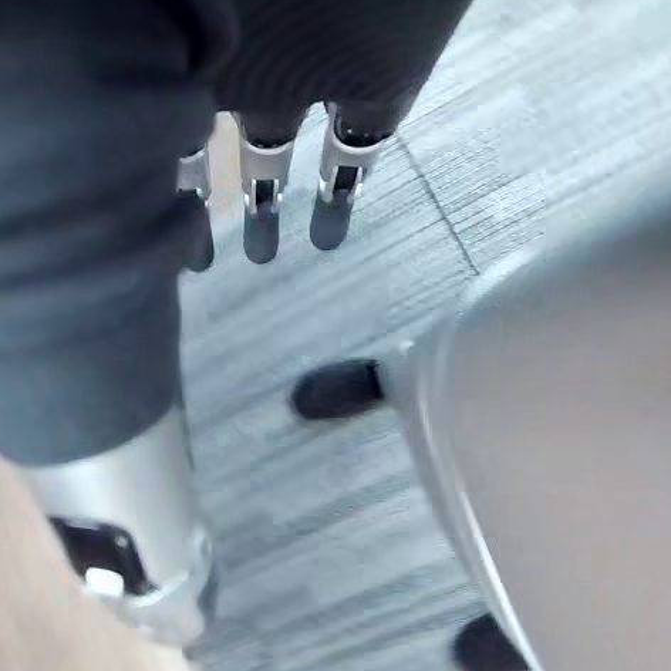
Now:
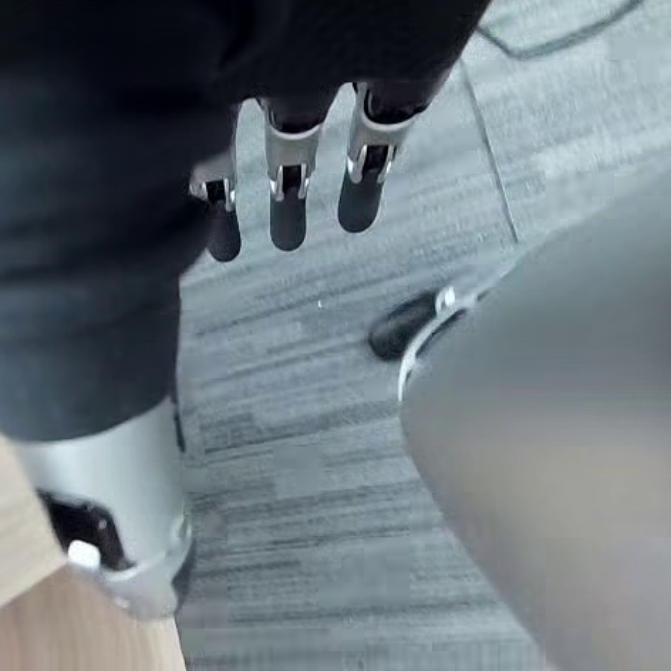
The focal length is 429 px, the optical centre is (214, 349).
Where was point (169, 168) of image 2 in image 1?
on the gripper
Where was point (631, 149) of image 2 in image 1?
[569, 181]
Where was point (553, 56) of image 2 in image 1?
[477, 106]
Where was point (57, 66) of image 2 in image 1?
on the gripper
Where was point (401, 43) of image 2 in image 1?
on the gripper
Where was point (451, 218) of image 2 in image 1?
[416, 270]
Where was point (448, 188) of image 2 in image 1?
[406, 242]
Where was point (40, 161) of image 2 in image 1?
on the gripper
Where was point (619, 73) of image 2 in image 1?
[541, 112]
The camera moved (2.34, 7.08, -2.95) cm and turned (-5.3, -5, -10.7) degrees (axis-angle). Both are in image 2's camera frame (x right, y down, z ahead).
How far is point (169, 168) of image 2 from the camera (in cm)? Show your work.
Match in image 1: it moves with the camera, so can't triangulate
Depth by eye ≈ 5.2 cm
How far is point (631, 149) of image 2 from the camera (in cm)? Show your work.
Match in image 1: (569, 181)
Lens distortion: too large to triangulate
Depth by eye ≈ 48.8 cm
